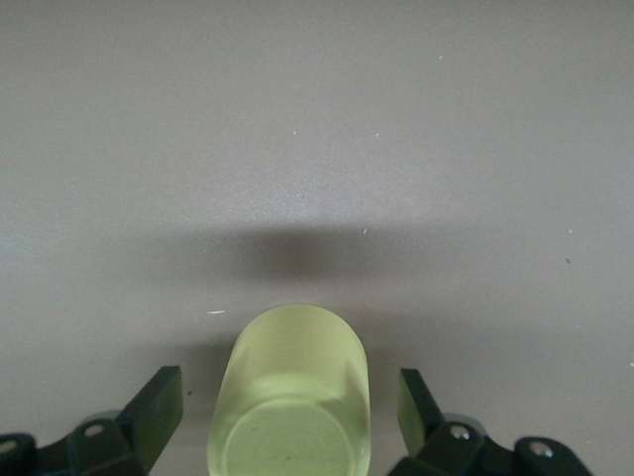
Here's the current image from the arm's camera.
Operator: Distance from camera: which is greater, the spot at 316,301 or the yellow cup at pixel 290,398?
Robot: the spot at 316,301
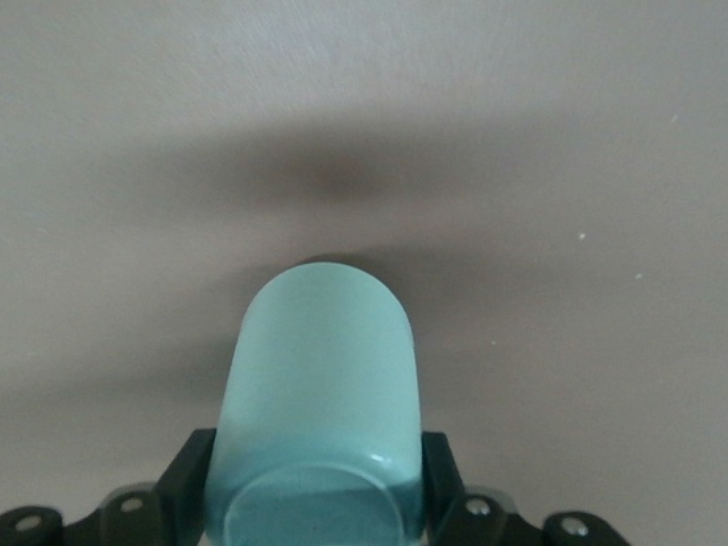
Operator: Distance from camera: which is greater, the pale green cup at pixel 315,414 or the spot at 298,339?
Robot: the spot at 298,339
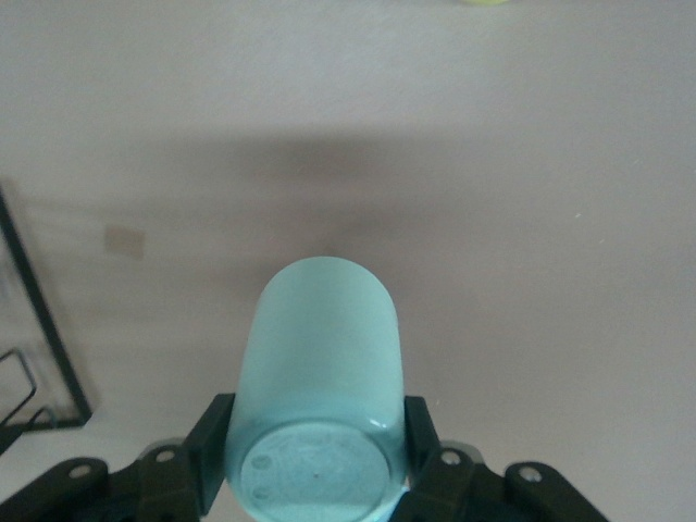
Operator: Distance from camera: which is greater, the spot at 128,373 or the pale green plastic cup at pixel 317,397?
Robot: the spot at 128,373
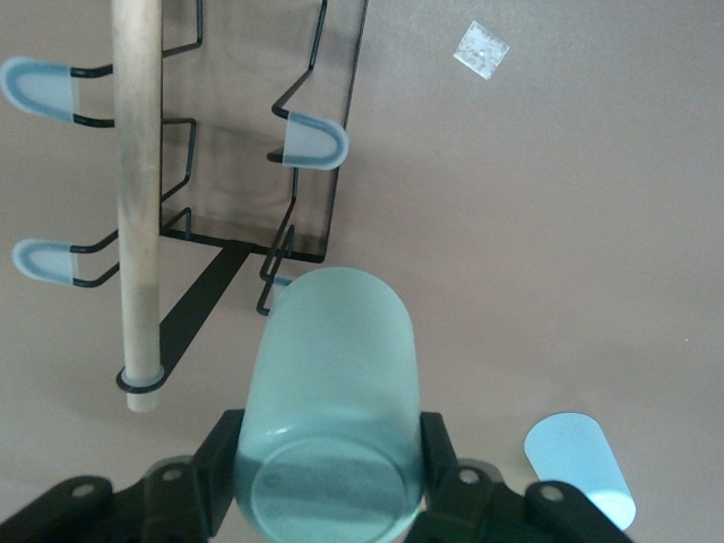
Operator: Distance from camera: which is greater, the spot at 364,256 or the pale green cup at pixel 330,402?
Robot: the spot at 364,256
